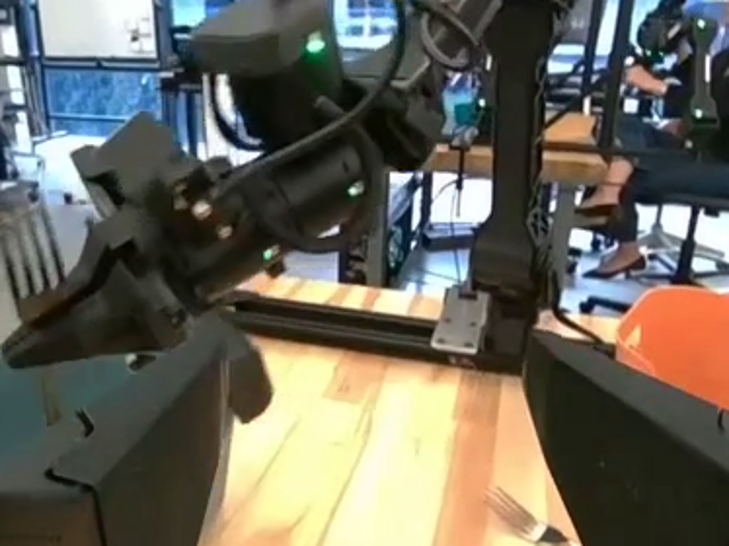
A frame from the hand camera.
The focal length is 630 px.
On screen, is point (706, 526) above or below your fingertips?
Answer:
In the image, point (706, 526) is below the fingertips.
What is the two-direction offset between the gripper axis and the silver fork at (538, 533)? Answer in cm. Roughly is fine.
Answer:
The sideways and vertical offset from the gripper's axis to the silver fork at (538, 533) is 15 cm to the right and 30 cm down.
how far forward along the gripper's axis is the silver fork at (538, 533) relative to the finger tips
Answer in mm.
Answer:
Approximately 265 mm.
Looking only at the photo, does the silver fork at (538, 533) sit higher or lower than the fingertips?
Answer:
In the photo, the silver fork at (538, 533) appears lower than the fingertips.
